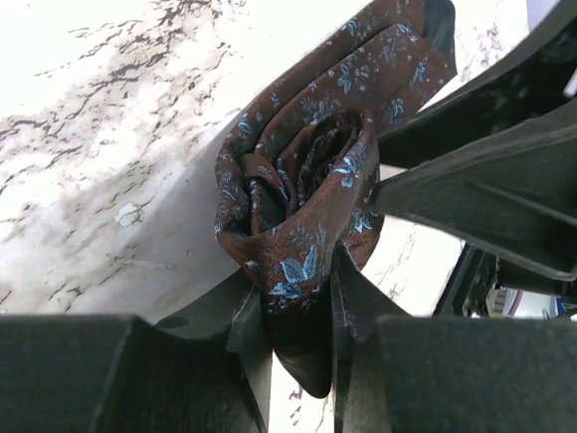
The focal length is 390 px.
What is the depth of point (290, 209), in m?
0.134
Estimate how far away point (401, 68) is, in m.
0.225
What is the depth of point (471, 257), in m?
0.360
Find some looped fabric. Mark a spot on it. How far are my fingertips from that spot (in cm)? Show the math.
Where the fingertips would meet: at (303, 248), depth: about 14.9 cm
Looped fabric: at (296, 163), depth: about 15.3 cm
Forward = object depth - fingertip depth = 15.3 - 14.9 = 0.4 cm
Right of the fingertips: about -0.3 cm
Down from the fingertips: about -3.3 cm
Distance = sqrt(forward^2 + right^2 + down^2) = sqrt(0.4^2 + (-0.3)^2 + (-3.3)^2) = 3.3 cm
